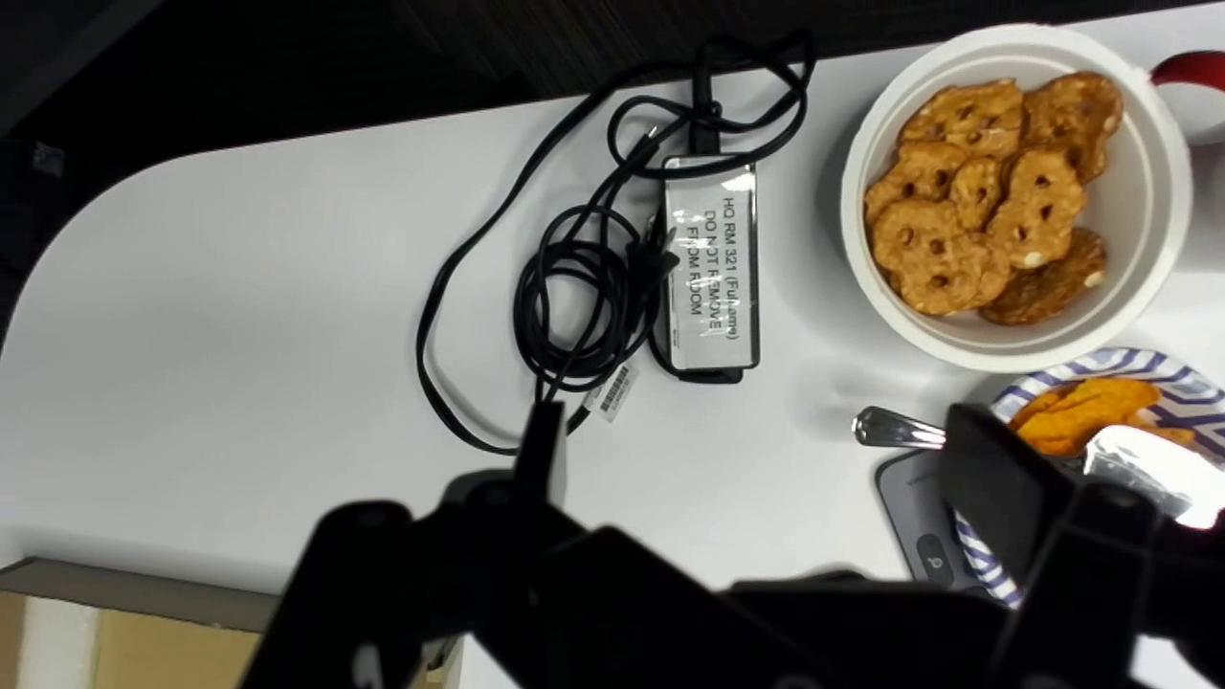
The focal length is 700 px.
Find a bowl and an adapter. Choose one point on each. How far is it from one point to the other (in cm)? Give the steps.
Bowl: at (1145, 201), depth ≈ 32.7 cm
Adapter: at (709, 277), depth ≈ 35.1 cm
Difference in the image plane ≈ 20.2 cm
Depth difference = 35.1 - 32.7 = 2.4 cm
Total distance = √(difference in the image plane² + depth difference²) = √(20.2² + 2.4²) = 20.3 cm
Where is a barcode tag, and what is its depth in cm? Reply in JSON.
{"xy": [615, 393], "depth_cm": 38.4}
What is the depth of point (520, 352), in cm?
38.9
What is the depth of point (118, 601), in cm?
38.1
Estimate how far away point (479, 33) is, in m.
1.242
